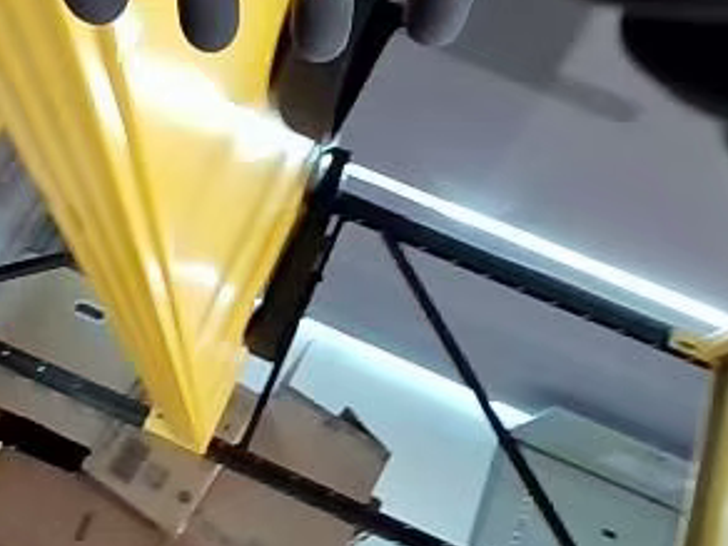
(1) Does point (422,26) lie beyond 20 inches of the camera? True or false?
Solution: false
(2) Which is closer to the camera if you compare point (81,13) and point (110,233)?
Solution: point (81,13)
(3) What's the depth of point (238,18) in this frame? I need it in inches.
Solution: 6.8 inches
